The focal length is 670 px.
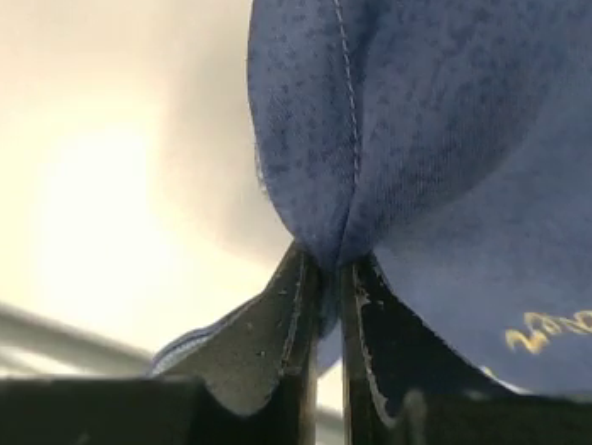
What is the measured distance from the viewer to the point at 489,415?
0.109 ft

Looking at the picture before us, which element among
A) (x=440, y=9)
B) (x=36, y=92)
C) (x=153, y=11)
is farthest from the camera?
(x=36, y=92)

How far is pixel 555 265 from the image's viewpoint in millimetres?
209

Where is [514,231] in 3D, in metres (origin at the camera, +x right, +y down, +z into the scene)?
(0.068, 0.003, 0.203)

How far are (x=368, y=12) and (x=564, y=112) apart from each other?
63 millimetres

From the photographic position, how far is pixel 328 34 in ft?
0.499

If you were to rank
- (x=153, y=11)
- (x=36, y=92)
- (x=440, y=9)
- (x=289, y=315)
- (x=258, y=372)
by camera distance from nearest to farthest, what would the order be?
1. (x=258, y=372)
2. (x=289, y=315)
3. (x=440, y=9)
4. (x=153, y=11)
5. (x=36, y=92)

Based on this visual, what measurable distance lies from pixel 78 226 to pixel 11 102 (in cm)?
5.5

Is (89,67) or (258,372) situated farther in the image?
(89,67)

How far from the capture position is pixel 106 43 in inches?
7.84

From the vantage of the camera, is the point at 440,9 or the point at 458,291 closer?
the point at 440,9

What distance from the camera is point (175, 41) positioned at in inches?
7.59

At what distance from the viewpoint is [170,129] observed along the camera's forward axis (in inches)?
8.48

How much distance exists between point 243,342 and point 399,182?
8.2 centimetres

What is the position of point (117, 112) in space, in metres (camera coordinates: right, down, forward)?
(-0.057, -0.035, 0.216)

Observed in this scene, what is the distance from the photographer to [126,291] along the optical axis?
0.912 feet

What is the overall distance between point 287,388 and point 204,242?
17.5cm

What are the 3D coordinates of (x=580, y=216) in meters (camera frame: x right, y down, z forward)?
(0.086, -0.002, 0.195)

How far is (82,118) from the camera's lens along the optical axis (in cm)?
22.1

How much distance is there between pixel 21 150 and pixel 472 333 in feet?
0.562

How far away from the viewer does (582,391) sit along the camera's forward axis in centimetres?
24.6

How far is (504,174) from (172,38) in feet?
0.344

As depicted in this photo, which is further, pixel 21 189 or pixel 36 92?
pixel 21 189
